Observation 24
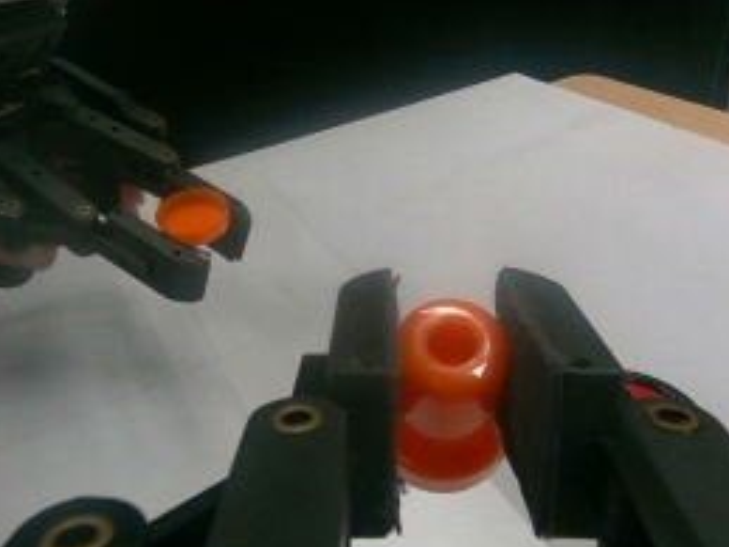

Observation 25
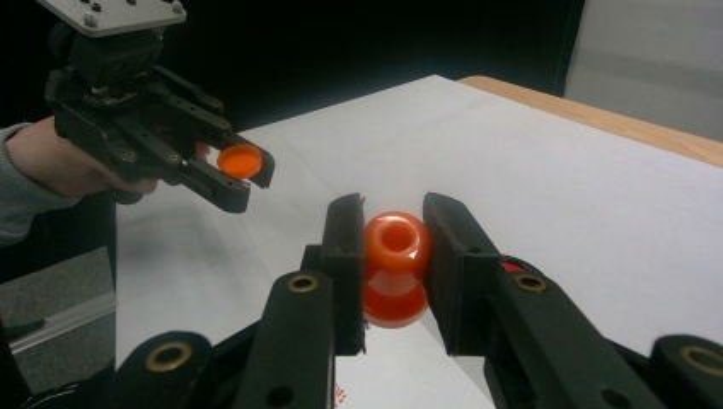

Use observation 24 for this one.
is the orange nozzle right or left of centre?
left
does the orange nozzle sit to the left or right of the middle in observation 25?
left
